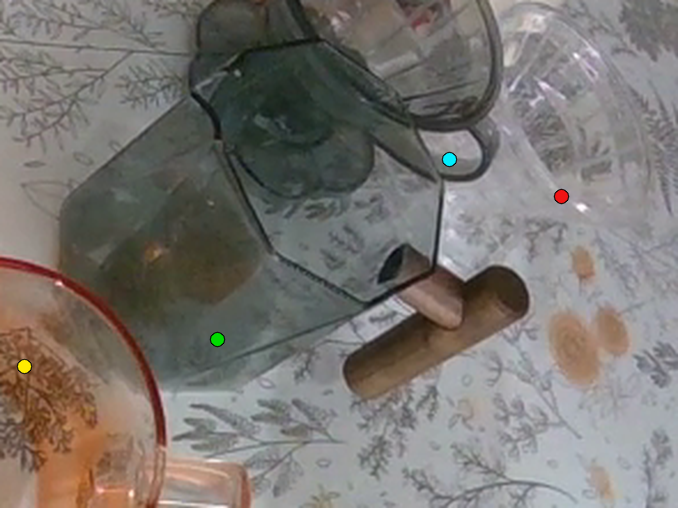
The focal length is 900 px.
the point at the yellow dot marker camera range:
0.271 m
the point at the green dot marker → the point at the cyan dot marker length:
0.131 m
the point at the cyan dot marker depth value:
0.350 m
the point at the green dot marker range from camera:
0.265 m
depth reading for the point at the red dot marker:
0.402 m
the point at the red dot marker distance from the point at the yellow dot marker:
0.242 m
